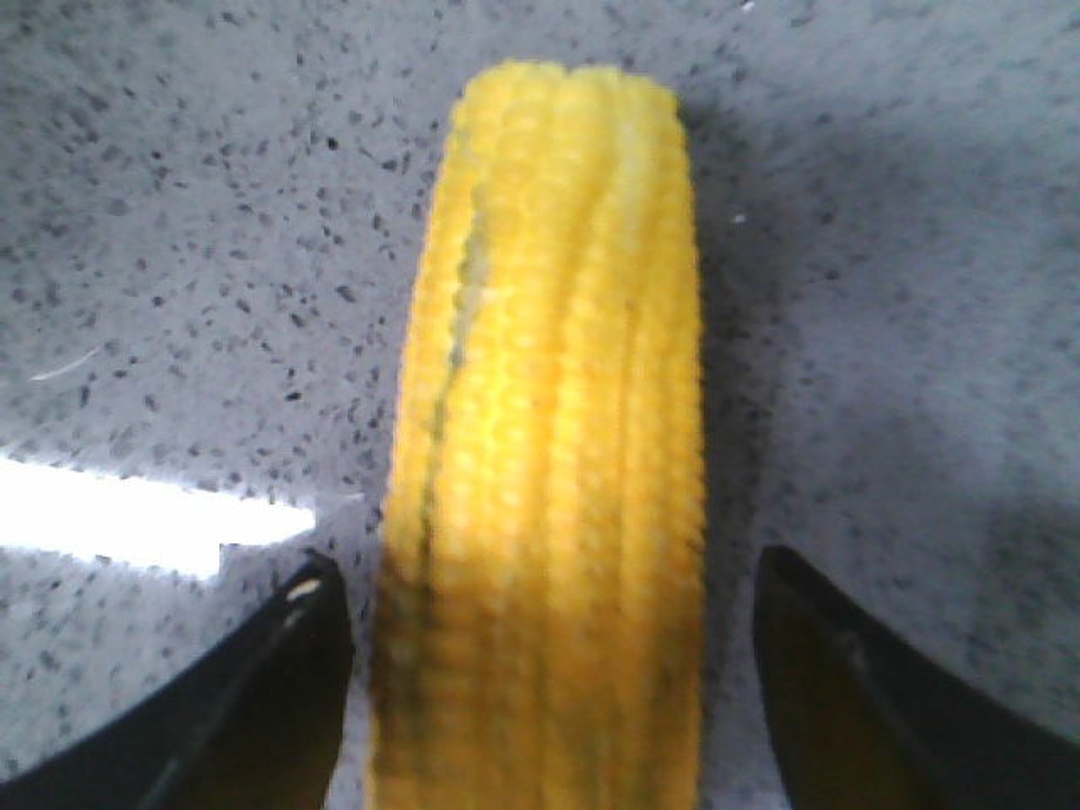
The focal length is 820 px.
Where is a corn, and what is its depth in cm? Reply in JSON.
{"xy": [537, 665], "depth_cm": 10.6}
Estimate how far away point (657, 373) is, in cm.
11.5
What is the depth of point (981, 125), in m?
0.163
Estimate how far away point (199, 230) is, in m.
0.150
